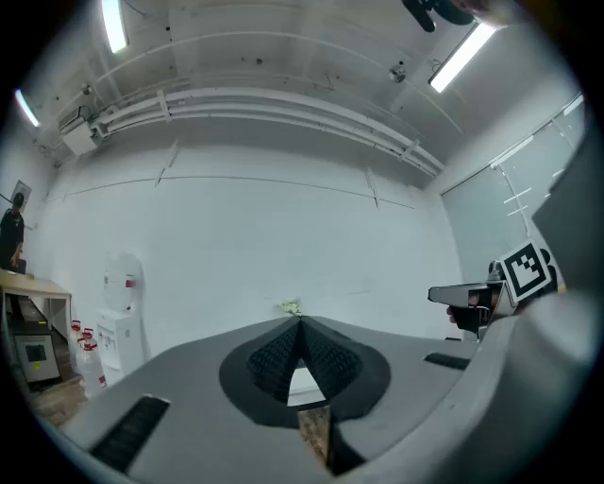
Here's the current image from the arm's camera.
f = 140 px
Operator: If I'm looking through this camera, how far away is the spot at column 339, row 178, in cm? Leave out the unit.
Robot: 161.4
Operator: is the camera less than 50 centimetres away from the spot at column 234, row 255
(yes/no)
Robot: no
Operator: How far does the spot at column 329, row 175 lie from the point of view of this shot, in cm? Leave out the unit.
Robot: 159.1
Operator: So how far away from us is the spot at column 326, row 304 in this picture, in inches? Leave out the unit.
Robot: 44.5
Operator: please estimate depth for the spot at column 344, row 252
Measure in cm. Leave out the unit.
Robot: 131.9
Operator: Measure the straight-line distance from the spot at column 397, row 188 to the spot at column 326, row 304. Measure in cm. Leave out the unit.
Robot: 201.2
